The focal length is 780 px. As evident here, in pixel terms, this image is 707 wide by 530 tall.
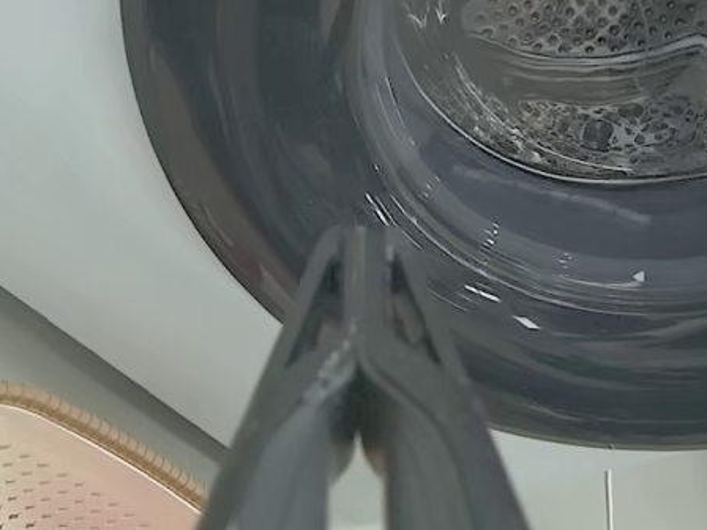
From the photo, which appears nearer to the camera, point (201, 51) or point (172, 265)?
point (201, 51)

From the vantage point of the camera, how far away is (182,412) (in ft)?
1.969

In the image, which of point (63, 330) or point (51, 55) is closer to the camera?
point (51, 55)

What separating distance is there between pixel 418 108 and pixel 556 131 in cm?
8.5

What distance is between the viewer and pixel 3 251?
1.591 feet

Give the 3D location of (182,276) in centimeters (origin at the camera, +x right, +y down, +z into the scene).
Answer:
(-10.3, 0.7, 47.1)

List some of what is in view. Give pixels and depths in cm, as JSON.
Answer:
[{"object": "basket", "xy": [3, 456], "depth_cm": 42.1}]

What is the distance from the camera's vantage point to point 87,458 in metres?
0.430

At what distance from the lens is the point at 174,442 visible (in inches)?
23.98

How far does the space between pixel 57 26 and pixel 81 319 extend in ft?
0.774

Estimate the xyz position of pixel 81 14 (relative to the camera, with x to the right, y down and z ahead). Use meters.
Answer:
(-0.123, -0.112, 0.339)

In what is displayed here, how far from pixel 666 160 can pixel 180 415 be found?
1.283 ft

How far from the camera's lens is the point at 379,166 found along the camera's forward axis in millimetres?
375

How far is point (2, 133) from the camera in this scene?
1.331 ft

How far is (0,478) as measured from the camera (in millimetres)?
438

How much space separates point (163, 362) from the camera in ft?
1.799

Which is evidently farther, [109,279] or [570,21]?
[109,279]

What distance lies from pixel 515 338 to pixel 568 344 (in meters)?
0.030
